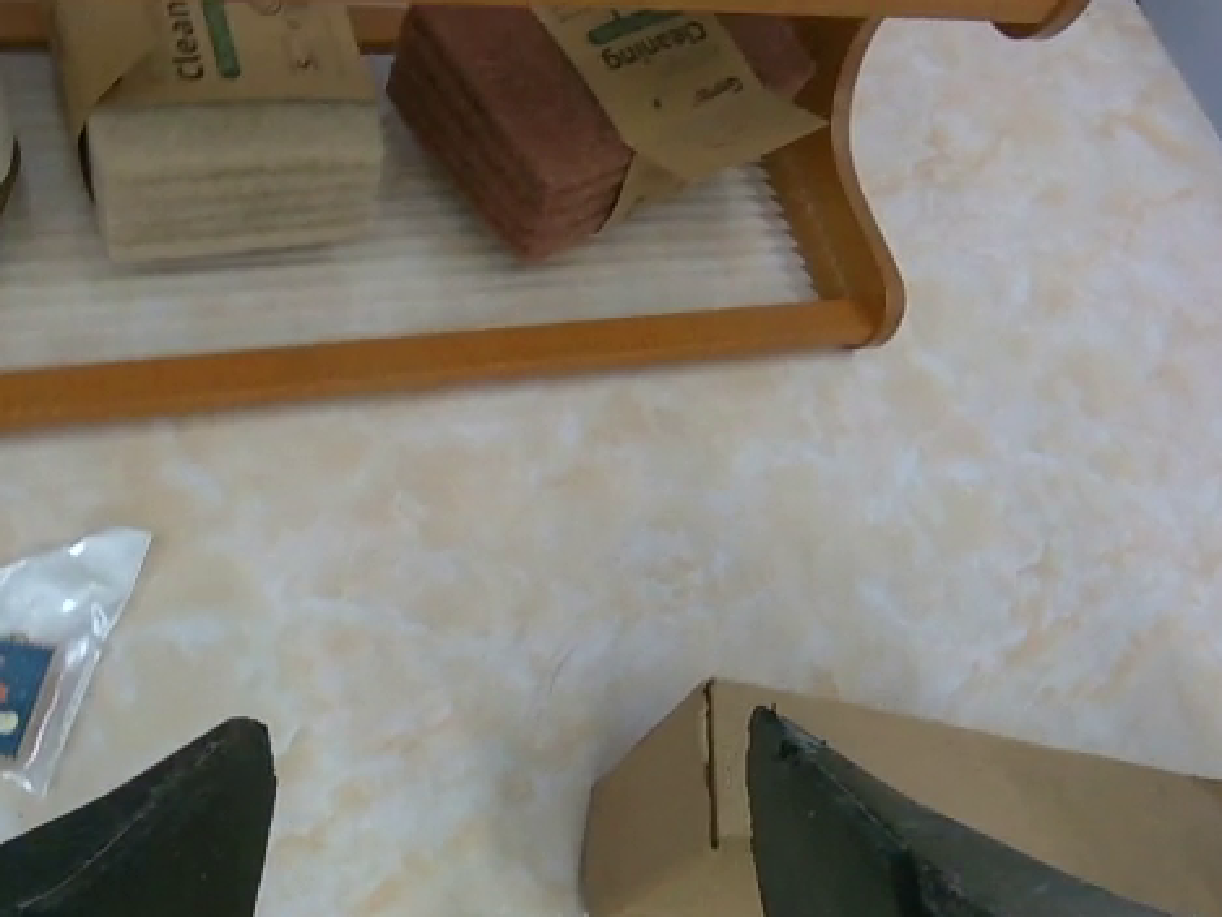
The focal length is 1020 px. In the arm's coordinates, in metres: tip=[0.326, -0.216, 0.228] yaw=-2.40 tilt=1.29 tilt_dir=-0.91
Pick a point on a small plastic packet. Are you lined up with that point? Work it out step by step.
Small plastic packet: at (1, 702)
Spot straight below the gripper: (340, 915)
Error right in the picture ~ -0.113 m
Error up in the picture ~ 0.060 m
Picture right, in the arm's axes = (cos(yaw), sin(yaw)) = (cos(-2.40), sin(-2.40)) = (-0.737, -0.675)
Picture up, in the arm's axes = (-sin(yaw), cos(yaw)) = (0.675, -0.737)
Move = error right * picture right + error up * picture up = -0.113 * (-0.737, -0.675) + 0.060 * (0.675, -0.737) = (0.124, 0.032) m
Target = tip + move = (0.326, -0.216) + (0.124, 0.032) = (0.450, -0.184) m
Distance to move = sqrt(0.124**2 + 0.032**2) = 0.128 m
Lined up (within 0.02 m)? 0.128 >= 0.02, so no
